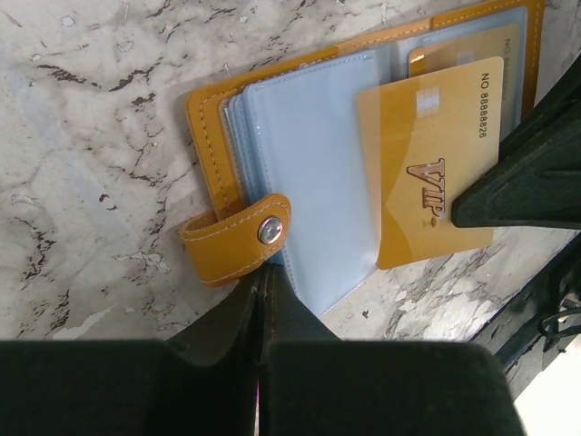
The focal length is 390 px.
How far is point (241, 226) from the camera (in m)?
0.122
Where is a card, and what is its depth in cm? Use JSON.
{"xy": [430, 115], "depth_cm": 14.9}
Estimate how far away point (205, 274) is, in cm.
12.7
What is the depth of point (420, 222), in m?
0.171
